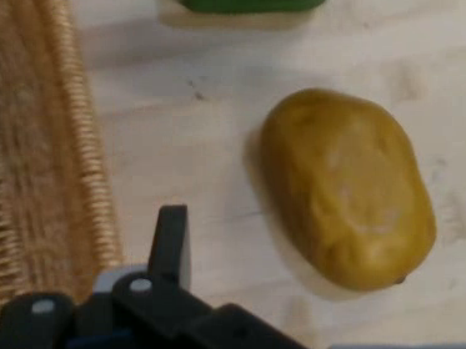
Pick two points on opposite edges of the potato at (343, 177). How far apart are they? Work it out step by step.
Physical span ≈ 9.3 cm
Edges: (309, 89), (385, 286)
Span in pixels = sqrt((385 - 309)^2 + (286 - 89)^2) = 211 px
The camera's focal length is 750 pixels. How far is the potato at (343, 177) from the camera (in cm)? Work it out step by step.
Distance = focal length * physical span / span in pixels = 750 * 9.3 / 211 = 33.1 cm
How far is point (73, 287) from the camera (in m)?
0.331
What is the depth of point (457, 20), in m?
0.409
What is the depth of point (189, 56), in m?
0.394
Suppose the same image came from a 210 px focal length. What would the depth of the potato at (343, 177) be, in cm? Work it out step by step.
Distance = focal length * physical span / span in pixels = 210 * 9.3 / 211 = 9.3 cm
